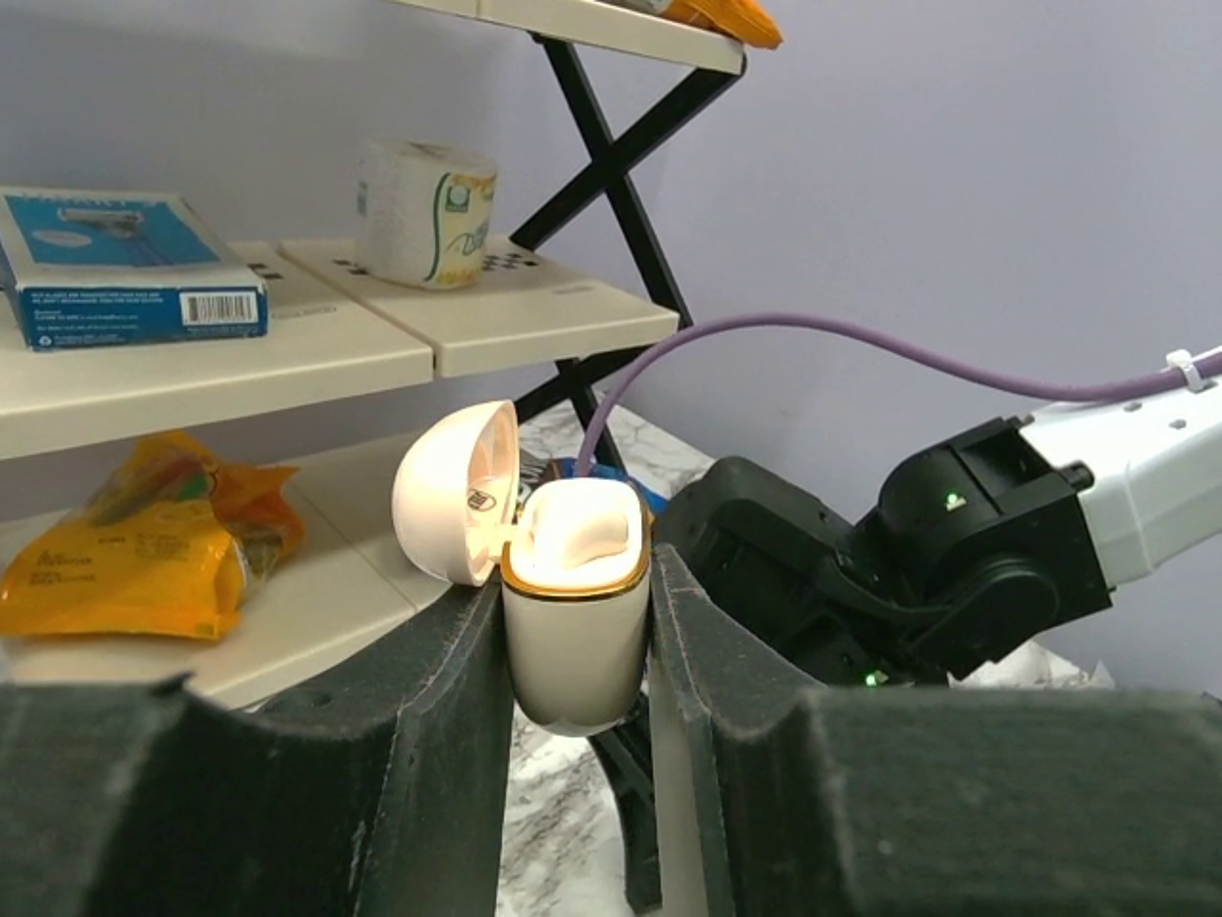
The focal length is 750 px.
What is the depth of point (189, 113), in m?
0.554
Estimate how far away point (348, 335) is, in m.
0.456
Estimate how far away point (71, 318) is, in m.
0.370
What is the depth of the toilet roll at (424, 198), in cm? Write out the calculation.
Physical span ≈ 10.6 cm
Edge pixels: (412, 286), (432, 144)
Apparent span = √((432 - 412)² + (286 - 144)²) = 143 px
Distance = focal length · physical span / apparent span = 750 · 10.6 / 143 = 55.6 cm
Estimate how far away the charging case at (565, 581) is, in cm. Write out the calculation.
Physical span ≈ 5.0 cm
Edge pixels: (443, 418), (640, 681)
Apparent span = √((640 - 443)² + (681 - 418)²) = 329 px
Distance = focal length · physical span / apparent span = 750 · 5.0 / 329 = 11.4 cm
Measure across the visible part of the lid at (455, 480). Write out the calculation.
Physical span ≈ 2.7 cm
Edge pixels: (455, 413), (455, 583)
Apparent span = 583 - 413 = 170 px
